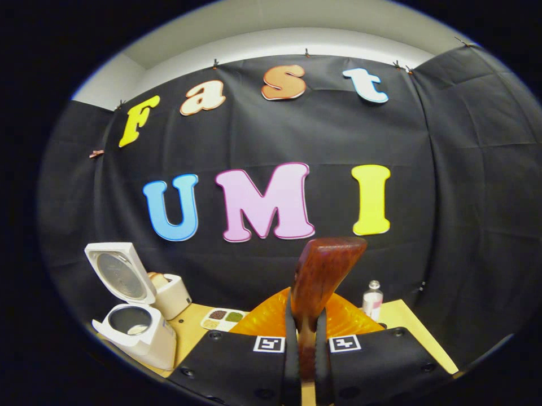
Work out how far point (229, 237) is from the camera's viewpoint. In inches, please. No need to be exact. roughly 27 in
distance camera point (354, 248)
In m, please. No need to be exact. roughly 0.07 m
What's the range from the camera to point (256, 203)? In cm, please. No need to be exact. roughly 69 cm
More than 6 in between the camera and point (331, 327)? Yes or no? no
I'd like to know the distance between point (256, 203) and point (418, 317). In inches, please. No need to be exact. roughly 45 in
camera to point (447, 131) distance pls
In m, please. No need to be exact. roughly 0.47 m
